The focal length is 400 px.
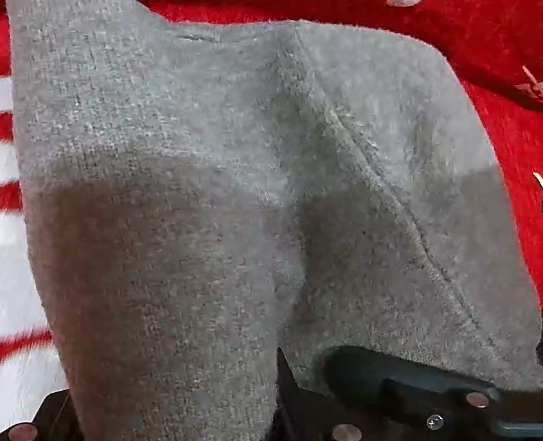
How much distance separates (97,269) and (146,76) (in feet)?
0.145

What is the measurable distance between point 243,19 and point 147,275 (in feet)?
0.734

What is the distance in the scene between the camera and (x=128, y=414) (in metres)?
0.064

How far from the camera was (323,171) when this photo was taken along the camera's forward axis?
0.404 ft

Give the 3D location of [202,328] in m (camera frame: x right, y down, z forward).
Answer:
(-0.013, 0.021, 0.073)

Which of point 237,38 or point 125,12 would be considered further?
point 237,38

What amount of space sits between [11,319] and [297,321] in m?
0.121

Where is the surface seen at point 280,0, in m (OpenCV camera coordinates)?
(0.013, -0.143, 0.231)

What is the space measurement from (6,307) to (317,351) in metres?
0.129

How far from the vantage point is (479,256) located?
11.8 centimetres

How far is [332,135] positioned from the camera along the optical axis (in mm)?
125

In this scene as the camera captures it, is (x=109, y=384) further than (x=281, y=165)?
No

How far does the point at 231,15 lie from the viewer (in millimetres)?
237

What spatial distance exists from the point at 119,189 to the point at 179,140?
0.71 inches

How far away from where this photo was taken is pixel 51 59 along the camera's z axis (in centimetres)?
7.1

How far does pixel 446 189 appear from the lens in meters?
0.124

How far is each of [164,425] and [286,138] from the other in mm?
92

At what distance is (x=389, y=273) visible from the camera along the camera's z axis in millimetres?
116

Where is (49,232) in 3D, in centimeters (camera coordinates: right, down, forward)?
(-4.2, 0.2, 6.7)

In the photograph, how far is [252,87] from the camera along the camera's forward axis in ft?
0.428

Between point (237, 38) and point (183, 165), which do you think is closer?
point (183, 165)
